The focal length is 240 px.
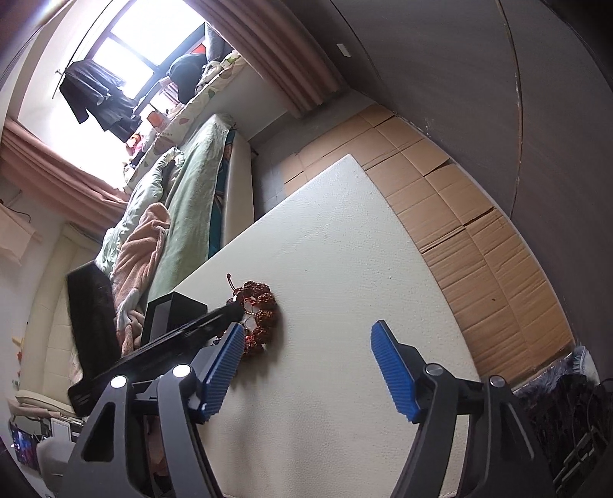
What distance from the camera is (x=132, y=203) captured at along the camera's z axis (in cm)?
86.1

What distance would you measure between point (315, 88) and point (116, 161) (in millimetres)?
2135

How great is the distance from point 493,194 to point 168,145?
2.017 meters

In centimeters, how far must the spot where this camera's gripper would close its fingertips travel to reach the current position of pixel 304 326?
9.2

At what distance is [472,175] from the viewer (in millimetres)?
607

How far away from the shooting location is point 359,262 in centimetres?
21.1

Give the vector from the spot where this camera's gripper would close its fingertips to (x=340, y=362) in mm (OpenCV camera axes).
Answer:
(27, 46, 51)

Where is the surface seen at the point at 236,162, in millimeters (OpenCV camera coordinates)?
(-379, -530, 1147)

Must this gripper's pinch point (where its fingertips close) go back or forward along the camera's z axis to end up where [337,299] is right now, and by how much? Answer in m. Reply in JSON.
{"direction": "forward", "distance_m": 0.079}

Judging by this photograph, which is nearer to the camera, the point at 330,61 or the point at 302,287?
the point at 302,287

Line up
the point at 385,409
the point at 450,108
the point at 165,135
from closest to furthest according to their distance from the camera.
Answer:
1. the point at 385,409
2. the point at 450,108
3. the point at 165,135

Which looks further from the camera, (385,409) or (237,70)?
(237,70)

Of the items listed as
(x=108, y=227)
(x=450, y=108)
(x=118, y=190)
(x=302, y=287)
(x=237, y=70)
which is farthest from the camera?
(x=108, y=227)

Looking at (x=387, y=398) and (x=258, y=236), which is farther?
(x=258, y=236)

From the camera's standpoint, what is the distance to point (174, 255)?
542mm

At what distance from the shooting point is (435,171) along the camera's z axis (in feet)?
2.305

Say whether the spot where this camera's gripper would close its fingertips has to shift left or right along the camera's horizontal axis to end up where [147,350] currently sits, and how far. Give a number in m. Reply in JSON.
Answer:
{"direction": "left", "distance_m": 0.101}

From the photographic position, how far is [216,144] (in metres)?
1.036

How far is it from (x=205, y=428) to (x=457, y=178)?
90.6cm

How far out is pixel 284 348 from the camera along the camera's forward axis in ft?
0.721

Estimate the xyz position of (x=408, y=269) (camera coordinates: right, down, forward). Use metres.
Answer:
(0.082, 0.006, 0.178)

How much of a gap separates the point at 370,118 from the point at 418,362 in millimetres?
1291

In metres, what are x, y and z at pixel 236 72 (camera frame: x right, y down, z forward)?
(-0.476, -1.274, 1.151)

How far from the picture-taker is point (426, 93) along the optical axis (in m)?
0.541

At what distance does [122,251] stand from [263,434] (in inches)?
27.58

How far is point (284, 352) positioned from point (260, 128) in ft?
5.811

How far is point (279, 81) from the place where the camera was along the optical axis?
1.163m
